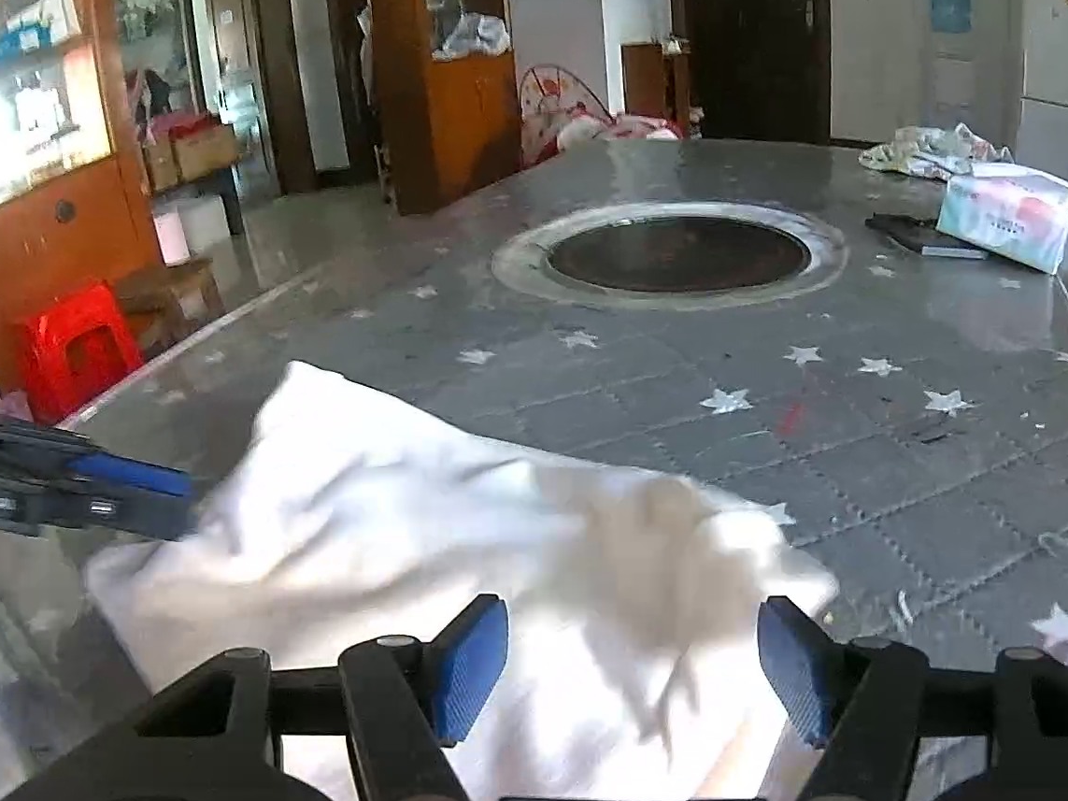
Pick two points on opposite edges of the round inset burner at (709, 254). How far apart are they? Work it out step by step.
Actual span ≈ 23.4 cm
Endpoints: (548, 254), (809, 254)
Apparent span = 809 - 548 = 261 px
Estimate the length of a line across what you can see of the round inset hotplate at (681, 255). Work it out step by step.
Actual span ≈ 31.4 cm
Endpoints: (496, 255), (845, 255)
Apparent span = 845 - 496 = 349 px
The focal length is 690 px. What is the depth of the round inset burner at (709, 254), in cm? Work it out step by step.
Depth = focal length * actual span / apparent span = 690 * 23.4 / 261 = 61.9 cm
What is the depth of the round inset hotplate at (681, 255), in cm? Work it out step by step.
Depth = focal length * actual span / apparent span = 690 * 31.4 / 349 = 62.1 cm
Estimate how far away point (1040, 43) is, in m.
2.880
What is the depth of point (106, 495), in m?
0.204
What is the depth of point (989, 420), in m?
0.342
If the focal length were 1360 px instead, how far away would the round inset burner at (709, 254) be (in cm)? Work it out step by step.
Depth = focal length * actual span / apparent span = 1360 * 23.4 / 261 = 121.9 cm
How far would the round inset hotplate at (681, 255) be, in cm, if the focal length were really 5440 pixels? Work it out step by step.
Depth = focal length * actual span / apparent span = 5440 * 31.4 / 349 = 489.4 cm
